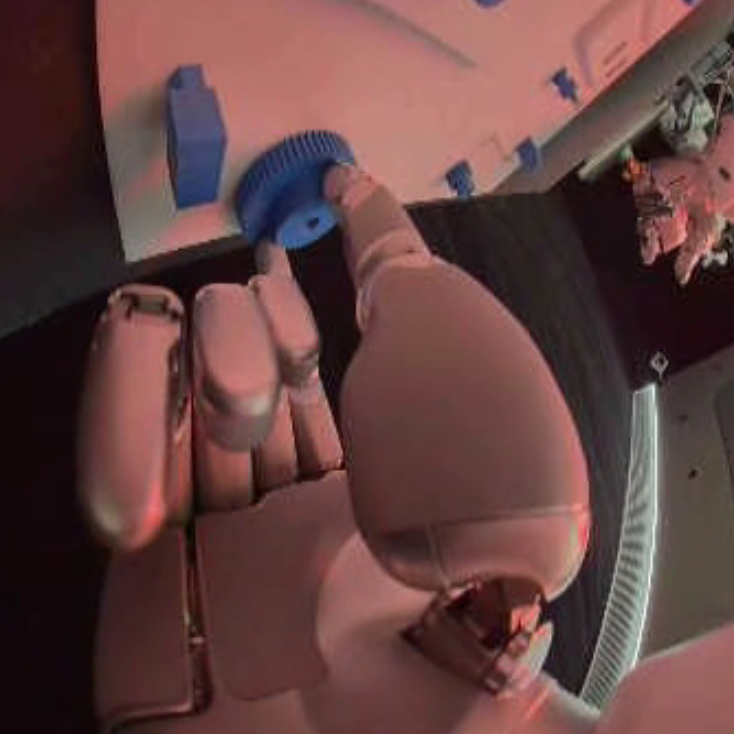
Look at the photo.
I'm trying to tell which is farther from the camera, the spot at (146, 253) or the small blue block at (194, 139).

The spot at (146, 253).

Please tell me the depth of the spot at (563, 328) as seen from the camera. No need to be exact.

1.34 meters.

Say whether the spot at (267, 161) is located less than 0.07 meters from the camera that shot this.

No.

Pick the farther one: the spot at (434, 18) or the spot at (148, 253).

The spot at (148, 253).

